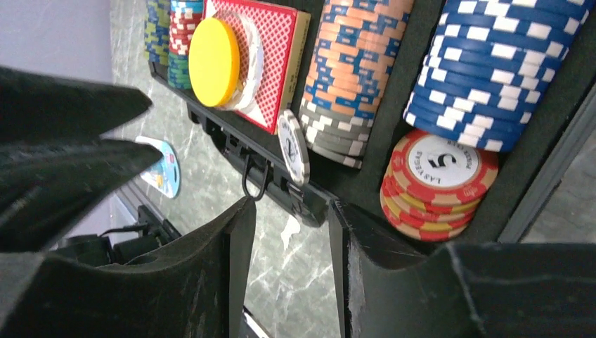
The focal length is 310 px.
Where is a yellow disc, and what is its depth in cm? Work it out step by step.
Location: (214, 53)
Endpoints: (214, 18), (214, 106)
Apparent size = 106 - 18 = 88 px
Physical size ~ 4.8 cm
Distance = focal length * physical size / apparent size = 310 * 4.8 / 88 = 16.9 cm
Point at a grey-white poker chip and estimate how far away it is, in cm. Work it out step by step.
Location: (292, 144)
Endpoints: (284, 111), (303, 184)
Apparent size = sqrt((303 - 284)**2 + (184 - 111)**2) = 75 px
Physical size ~ 3.6 cm
Distance = focal length * physical size / apparent size = 310 * 3.6 / 75 = 14.9 cm
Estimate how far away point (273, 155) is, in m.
0.186
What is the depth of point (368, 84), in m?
0.124
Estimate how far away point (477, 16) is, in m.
0.088
